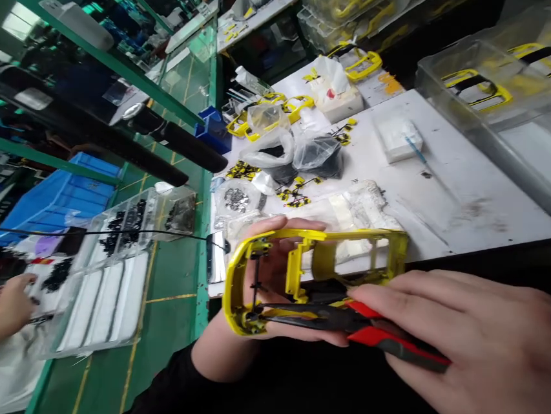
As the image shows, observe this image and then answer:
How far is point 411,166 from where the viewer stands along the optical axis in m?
0.36

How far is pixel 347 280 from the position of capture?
230mm

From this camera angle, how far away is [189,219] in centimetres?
64.4

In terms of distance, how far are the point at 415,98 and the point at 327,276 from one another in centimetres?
52.2

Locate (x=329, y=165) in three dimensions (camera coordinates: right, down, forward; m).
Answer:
(0.116, -0.114, 0.429)

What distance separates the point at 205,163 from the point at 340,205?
475 mm

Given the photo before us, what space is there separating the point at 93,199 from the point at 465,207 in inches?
55.20

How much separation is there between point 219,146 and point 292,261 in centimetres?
65.5

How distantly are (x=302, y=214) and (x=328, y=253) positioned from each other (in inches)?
7.82

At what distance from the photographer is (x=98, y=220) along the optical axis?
111.6 centimetres

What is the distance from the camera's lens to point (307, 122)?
0.61 m

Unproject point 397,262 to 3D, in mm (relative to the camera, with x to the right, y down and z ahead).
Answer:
(169, 102, 256)

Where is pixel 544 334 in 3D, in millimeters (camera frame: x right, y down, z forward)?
(119, 75, 72)

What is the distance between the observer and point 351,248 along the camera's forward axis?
1.075 ft

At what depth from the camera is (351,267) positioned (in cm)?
31.8

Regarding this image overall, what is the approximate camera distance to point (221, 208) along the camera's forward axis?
0.55 meters

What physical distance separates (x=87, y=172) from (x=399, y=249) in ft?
4.52

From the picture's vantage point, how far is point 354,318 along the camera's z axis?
13.0 cm
